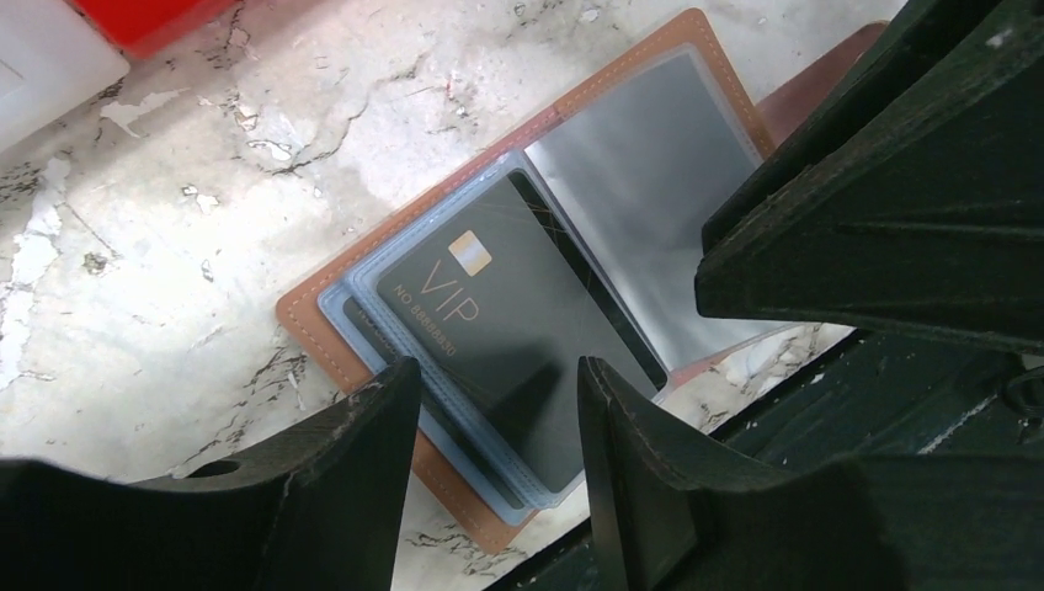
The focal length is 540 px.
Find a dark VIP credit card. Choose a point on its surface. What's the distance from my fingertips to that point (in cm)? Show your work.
Where the fingertips would meet: pixel (501, 369), depth ~ 14.9 cm
Dark VIP credit card: pixel (494, 294), depth ~ 16.0 cm
Ahead = object depth - fingertip depth = 16.0 - 14.9 = 1.1 cm
Right of the fingertips ~ -0.3 cm
Down from the fingertips ~ -2.1 cm
Straight-line distance = sqrt(ahead**2 + right**2 + down**2) = sqrt(1.1**2 + (-0.3)**2 + (-2.1)**2) = 2.4 cm
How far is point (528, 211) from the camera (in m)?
0.16
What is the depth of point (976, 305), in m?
0.10
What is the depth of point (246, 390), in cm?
15.0
